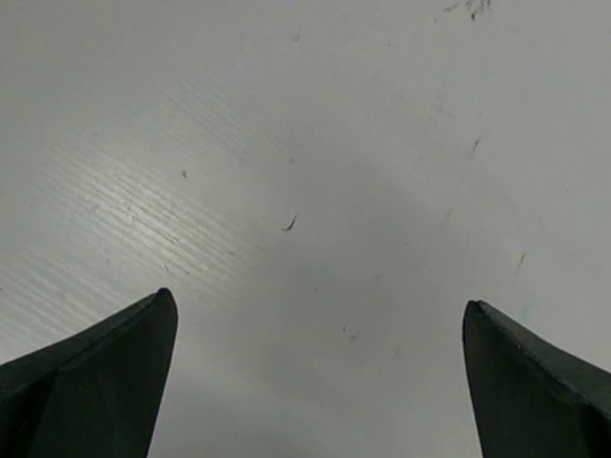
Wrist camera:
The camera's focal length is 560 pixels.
<question>Is point (103, 222) more distant from the camera than 500 millimetres?
1: No
2: Yes</question>
<answer>1: No</answer>
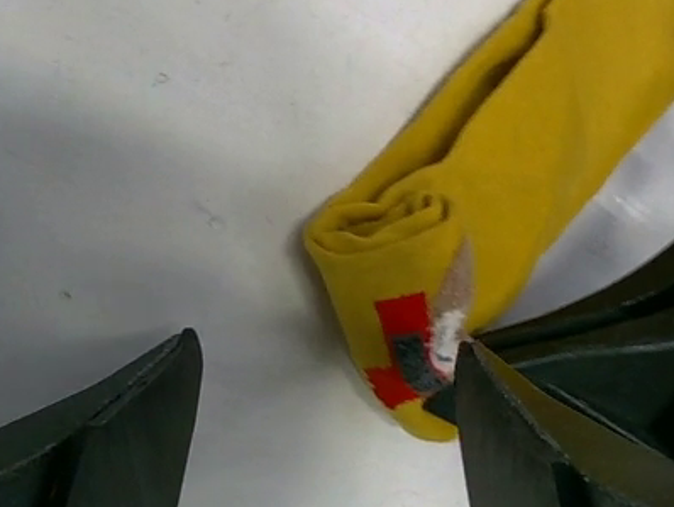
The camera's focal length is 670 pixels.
<question>Is point (600, 119) more distant from the camera than 440 millimetres?
1: No
2: Yes</question>
<answer>1: No</answer>
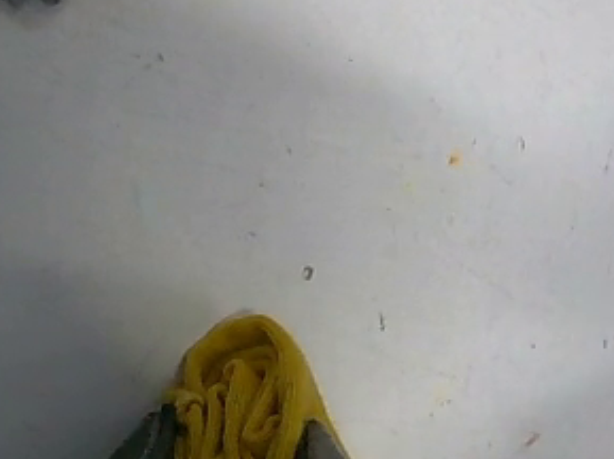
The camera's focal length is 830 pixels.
<question>Is point (79, 400) more distant from the camera than 300 millimetres?
1: Yes
2: No</question>
<answer>2: No</answer>
